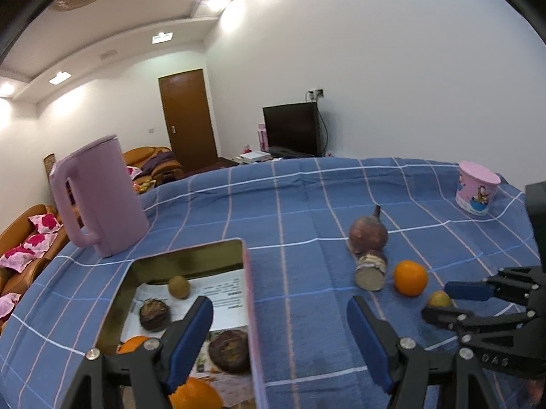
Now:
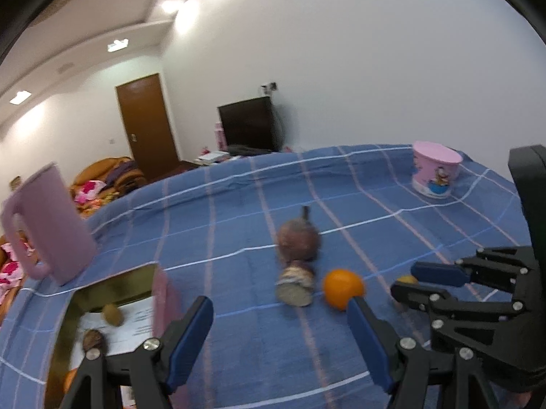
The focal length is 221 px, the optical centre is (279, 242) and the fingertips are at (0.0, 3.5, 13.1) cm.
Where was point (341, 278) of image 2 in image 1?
[410, 267]
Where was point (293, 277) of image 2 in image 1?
[372, 263]
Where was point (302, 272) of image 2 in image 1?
[379, 259]
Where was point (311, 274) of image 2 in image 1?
[384, 263]
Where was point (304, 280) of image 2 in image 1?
[381, 266]
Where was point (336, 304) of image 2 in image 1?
[404, 290]
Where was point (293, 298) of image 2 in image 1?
[369, 282]
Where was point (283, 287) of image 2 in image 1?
[362, 271]
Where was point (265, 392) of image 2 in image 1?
[351, 361]
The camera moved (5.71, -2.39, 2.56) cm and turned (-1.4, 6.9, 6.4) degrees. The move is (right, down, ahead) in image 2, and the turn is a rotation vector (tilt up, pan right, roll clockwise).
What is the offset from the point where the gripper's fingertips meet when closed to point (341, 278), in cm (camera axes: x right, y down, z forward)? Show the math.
Same point in image 1: (410, 267)
Lens distortion: too large to triangulate
Depth ≈ 18.2 cm
Right of the camera ≈ 5.3 cm
Down from the camera ≈ 3.1 cm
Offset = (right, down, depth) − fingertips = (5.3, 3.1, 18.2) − (0.0, 3.5, 13.1) = (5.3, -0.4, 5.1) cm
Between the fingers? no
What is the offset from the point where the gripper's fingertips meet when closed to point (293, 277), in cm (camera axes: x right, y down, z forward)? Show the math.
Same point in image 1: (372, 263)
Lens distortion: too large to triangulate
Depth ≈ 19.0 cm
Right of the camera = (x − centre x) × depth / focal length = (293 − 279) × 19.0 / 221 = 1.2 cm
Down from the camera = (y − centre y) × depth / focal length = (277 − 242) × 19.0 / 221 = 3.0 cm
Offset = (right, down, depth) − fingertips = (1.2, 3.0, 19.0) − (0.0, 3.5, 13.1) = (1.2, -0.5, 5.9) cm
Between the fingers? no
